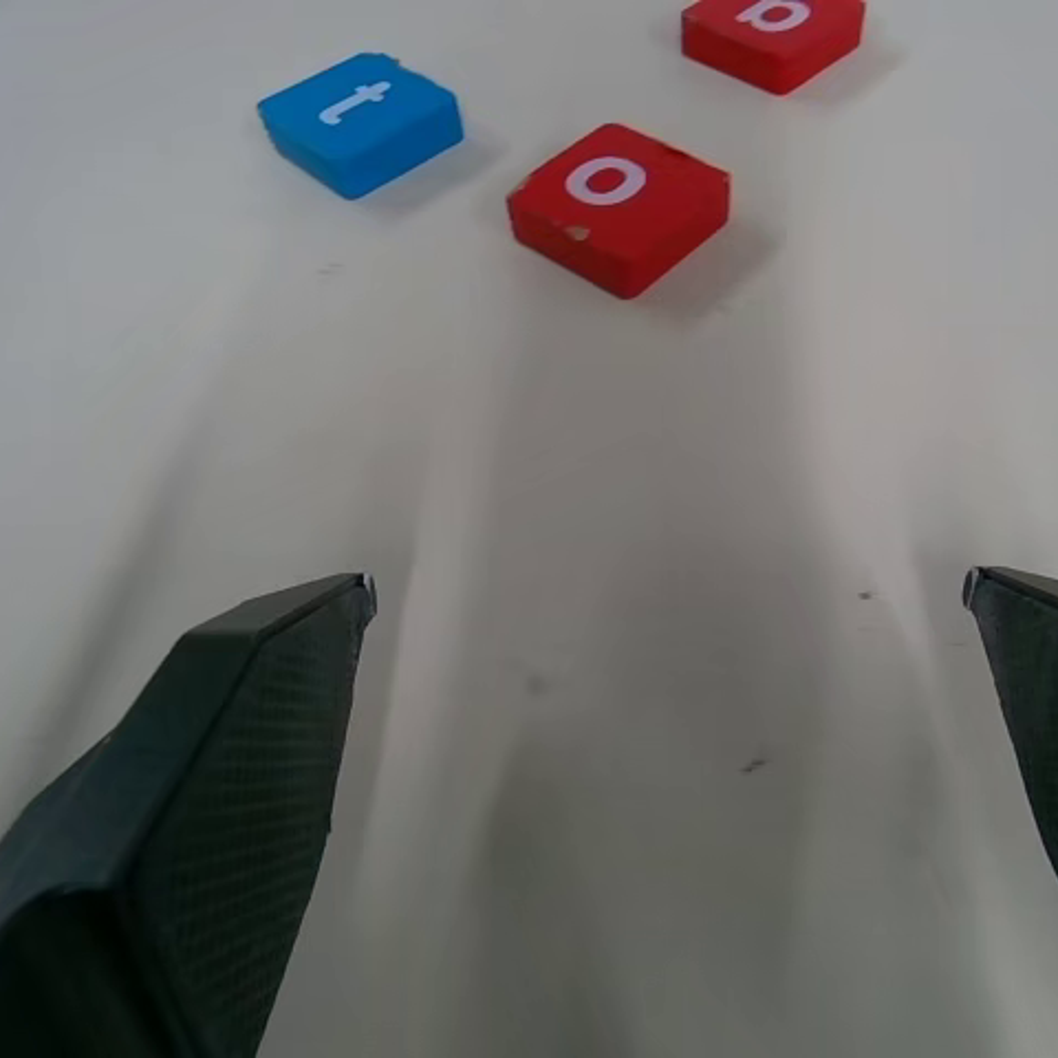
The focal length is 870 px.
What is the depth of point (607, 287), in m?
0.161
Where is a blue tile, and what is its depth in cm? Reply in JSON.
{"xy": [369, 120], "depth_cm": 18.1}
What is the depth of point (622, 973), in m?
0.098
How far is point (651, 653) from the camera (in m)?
0.120
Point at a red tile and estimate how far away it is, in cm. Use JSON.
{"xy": [624, 203], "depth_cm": 16.2}
